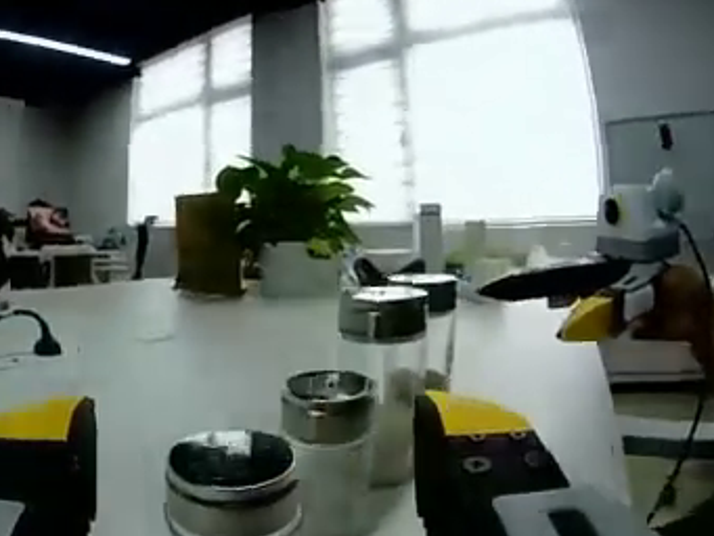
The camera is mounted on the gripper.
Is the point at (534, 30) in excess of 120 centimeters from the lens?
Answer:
Yes.
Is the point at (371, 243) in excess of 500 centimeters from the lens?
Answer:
No.
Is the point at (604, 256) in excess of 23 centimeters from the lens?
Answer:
Yes.
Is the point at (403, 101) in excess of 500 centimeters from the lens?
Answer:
No.
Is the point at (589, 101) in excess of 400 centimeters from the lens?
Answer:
No.
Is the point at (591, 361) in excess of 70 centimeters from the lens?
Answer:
No.
